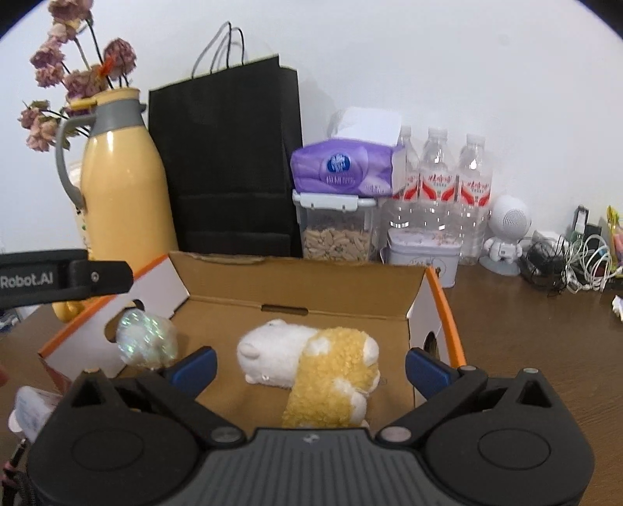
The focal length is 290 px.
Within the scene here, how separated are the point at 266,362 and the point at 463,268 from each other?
378mm

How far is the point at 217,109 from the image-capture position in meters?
0.36

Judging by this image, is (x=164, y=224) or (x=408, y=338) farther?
(x=164, y=224)

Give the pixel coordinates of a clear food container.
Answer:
(335, 229)

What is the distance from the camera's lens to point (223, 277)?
349 mm

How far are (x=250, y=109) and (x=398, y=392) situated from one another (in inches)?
15.25

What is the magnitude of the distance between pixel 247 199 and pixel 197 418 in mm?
387

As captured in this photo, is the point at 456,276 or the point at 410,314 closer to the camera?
the point at 410,314

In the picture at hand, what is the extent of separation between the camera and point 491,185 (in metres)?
0.42

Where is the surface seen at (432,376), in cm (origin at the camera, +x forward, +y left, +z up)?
(10.1, -4.7, -3.7)

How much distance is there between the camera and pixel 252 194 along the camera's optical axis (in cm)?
40.3

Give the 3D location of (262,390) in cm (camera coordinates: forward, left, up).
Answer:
(23.9, 4.4, -9.7)

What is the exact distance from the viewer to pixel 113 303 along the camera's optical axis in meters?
0.26

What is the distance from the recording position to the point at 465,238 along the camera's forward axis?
43.4 centimetres

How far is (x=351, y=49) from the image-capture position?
36.5 centimetres

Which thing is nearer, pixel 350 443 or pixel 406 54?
pixel 350 443

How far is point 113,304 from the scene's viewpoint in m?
0.26

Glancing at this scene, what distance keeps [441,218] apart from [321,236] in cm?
20.2
